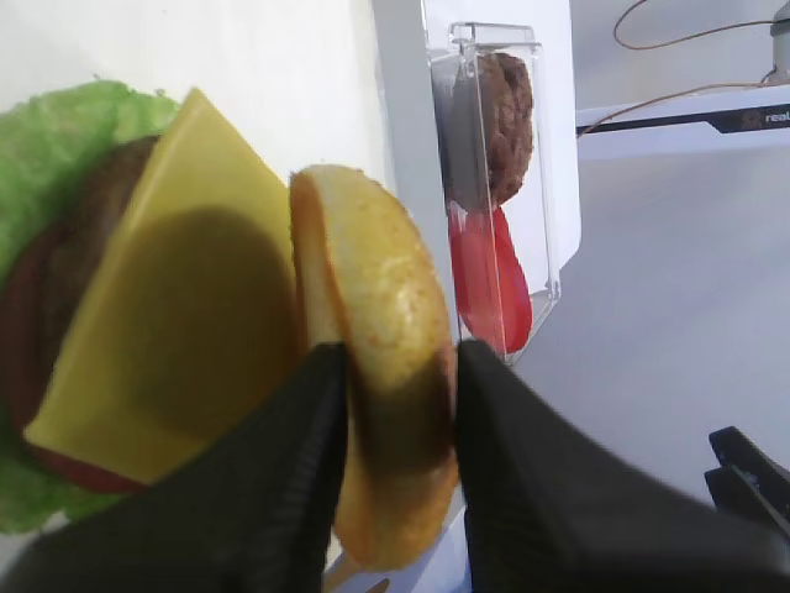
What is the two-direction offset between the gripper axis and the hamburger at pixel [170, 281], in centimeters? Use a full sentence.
The in-plane displacement from the gripper axis to the hamburger at pixel [170, 281] amounts to 4.9 centimeters to the left and 2.0 centimeters up.
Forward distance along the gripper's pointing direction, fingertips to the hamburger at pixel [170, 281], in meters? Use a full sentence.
The gripper's remaining advance to be level with the hamburger at pixel [170, 281] is 0.017 meters.
